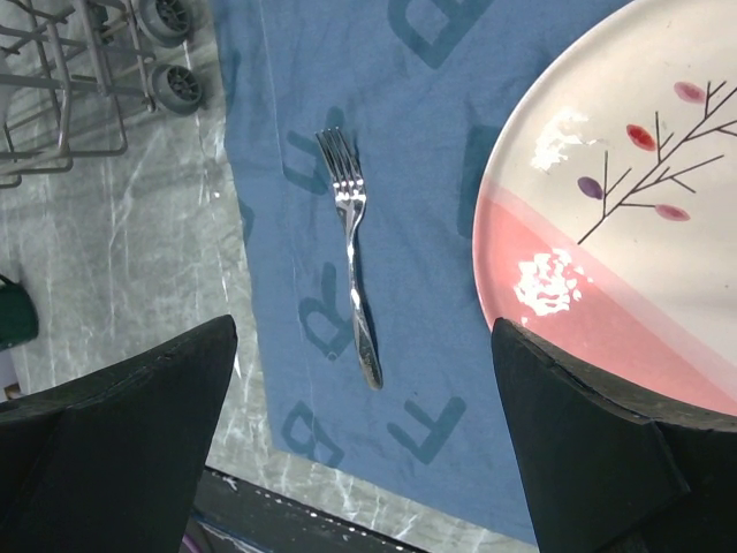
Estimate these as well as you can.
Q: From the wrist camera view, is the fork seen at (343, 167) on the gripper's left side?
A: yes
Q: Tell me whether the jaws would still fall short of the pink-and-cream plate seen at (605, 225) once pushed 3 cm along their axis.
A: yes
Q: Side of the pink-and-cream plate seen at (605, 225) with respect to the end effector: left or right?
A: right
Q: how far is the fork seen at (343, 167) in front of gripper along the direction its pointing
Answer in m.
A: 0.140
